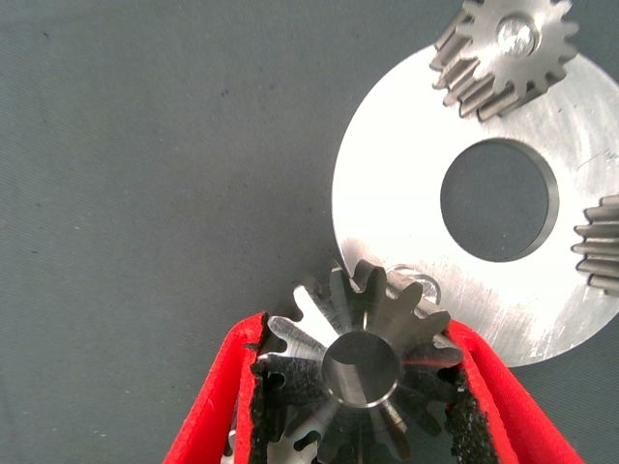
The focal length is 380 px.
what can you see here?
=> a few metal gears, a round metal plate with a hole in the middle, red and black gripper fingers, and a dark grey surface.
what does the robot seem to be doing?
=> putting together a gear assembly
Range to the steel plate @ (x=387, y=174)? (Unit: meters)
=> 0.154
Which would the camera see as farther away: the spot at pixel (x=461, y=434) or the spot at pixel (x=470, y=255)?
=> spot at pixel (x=470, y=255)
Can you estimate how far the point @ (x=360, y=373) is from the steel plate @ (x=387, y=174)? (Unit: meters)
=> 0.098
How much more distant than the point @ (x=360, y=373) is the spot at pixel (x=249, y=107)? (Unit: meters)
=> 0.082
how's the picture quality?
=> fairly bright and mostly clear, a bit grainy
